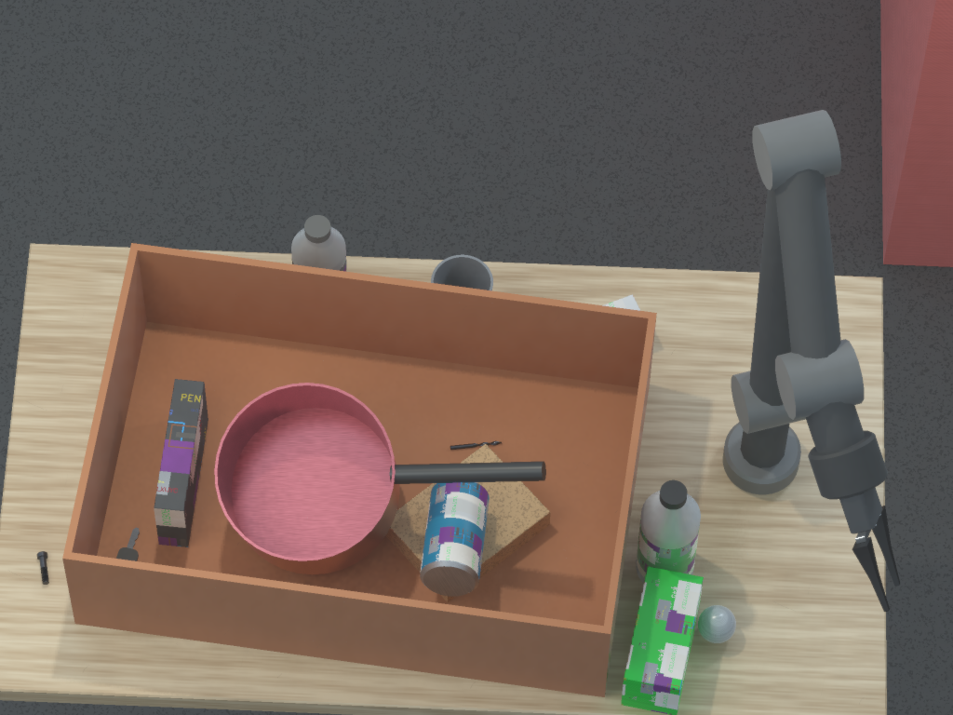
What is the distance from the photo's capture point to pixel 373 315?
452.4 centimetres

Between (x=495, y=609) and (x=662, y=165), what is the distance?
1.390 m

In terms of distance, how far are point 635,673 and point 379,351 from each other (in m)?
0.527

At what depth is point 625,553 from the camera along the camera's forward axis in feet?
14.718

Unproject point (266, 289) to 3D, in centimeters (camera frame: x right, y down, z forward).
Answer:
(-23.9, -7.8, 450.8)

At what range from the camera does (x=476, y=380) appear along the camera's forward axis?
4587 millimetres

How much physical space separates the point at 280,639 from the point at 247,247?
1324mm

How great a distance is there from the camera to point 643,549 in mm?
4402

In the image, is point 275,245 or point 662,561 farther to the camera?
point 275,245

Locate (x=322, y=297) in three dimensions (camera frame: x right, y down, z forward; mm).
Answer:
(-176, -68, 4506)

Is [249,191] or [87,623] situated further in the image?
[249,191]

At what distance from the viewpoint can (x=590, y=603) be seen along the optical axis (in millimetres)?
4452

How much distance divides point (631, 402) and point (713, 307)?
0.530ft

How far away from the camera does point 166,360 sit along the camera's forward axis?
459.5 cm

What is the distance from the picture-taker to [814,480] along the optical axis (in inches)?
178.43

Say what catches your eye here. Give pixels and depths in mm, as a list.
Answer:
- box (181, 463): 4426 mm
- pot (323, 478): 4471 mm

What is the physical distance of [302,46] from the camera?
18.987 feet

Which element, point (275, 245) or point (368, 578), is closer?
point (368, 578)
